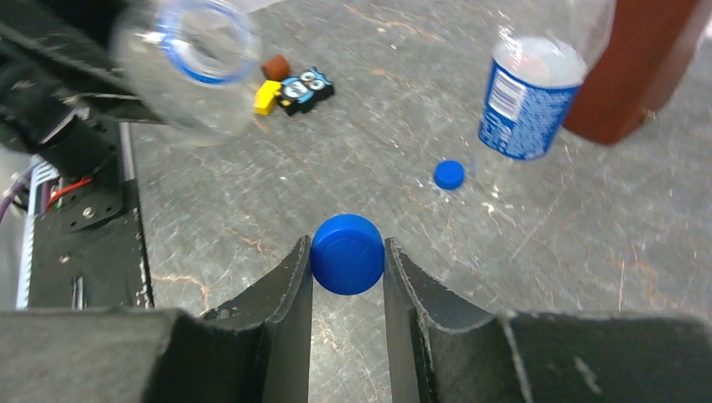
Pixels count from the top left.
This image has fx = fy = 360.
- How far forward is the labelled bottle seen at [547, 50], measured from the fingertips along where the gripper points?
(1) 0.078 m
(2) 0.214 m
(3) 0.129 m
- (3) 0.129 m
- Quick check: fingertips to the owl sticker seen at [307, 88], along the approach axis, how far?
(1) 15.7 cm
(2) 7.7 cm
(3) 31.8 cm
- (3) 31.8 cm
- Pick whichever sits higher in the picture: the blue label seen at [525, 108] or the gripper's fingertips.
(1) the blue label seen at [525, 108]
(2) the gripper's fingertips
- (1) the blue label seen at [525, 108]
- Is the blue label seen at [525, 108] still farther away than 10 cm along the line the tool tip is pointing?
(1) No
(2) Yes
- (2) Yes
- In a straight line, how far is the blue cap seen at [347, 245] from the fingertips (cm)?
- 1.7 cm
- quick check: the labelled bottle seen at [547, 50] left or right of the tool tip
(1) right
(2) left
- (1) right
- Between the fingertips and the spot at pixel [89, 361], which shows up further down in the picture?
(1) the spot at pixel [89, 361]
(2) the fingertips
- (1) the spot at pixel [89, 361]
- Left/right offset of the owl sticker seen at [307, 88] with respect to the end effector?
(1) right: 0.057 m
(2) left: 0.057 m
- (2) left: 0.057 m
